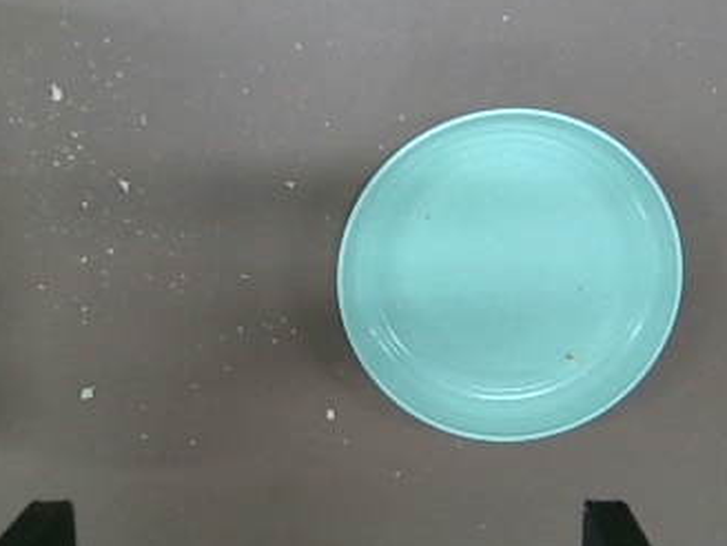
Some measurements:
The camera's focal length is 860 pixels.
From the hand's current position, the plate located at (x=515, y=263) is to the right.
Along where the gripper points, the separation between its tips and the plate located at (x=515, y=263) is 34.7 cm.
